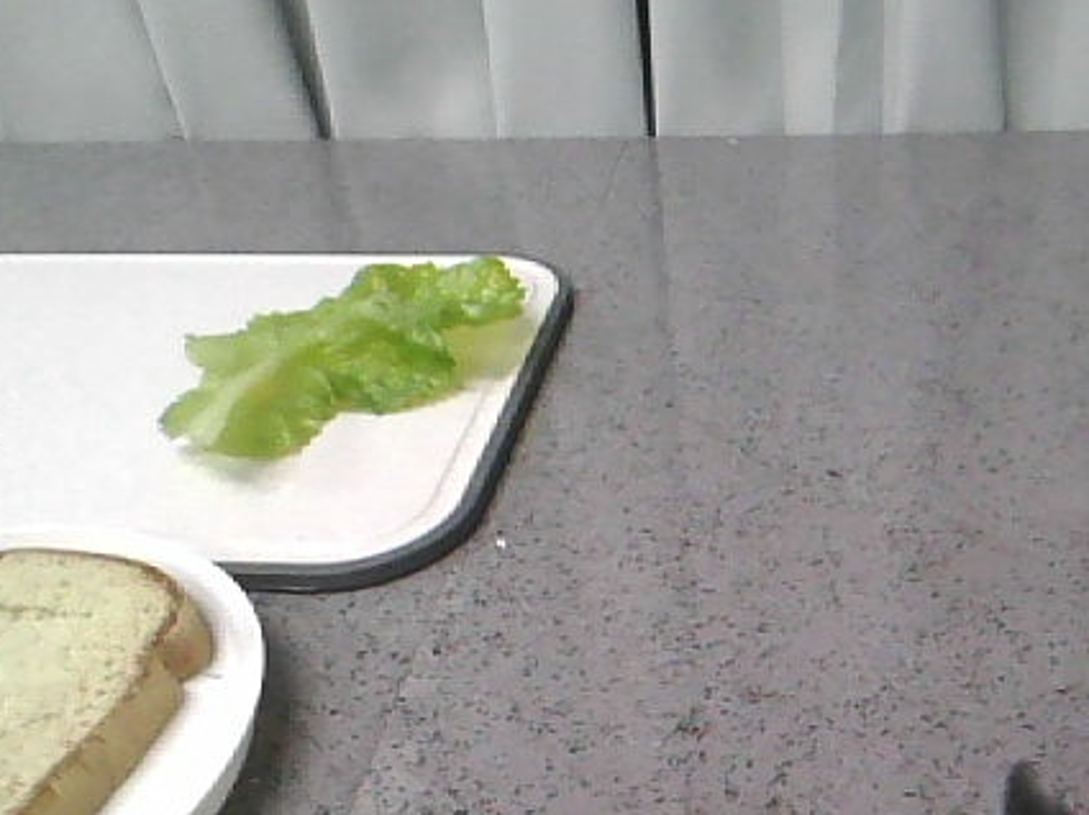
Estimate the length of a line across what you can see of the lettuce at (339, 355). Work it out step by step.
Real span ≈ 14.6 cm
Opposite edges: (159, 422), (522, 288)
Apparent span = √((522 - 159)² + (422 - 288)²) = 387 px
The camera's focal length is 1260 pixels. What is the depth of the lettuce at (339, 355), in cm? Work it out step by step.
Depth = focal length × real span / apparent span = 1260 × 14.6 / 387 = 47.5 cm
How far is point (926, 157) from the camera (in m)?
0.680
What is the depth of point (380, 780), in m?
0.331
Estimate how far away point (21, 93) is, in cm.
74.2
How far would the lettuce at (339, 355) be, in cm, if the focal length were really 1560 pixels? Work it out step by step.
Depth = focal length × real span / apparent span = 1560 × 14.6 / 387 = 58.9 cm
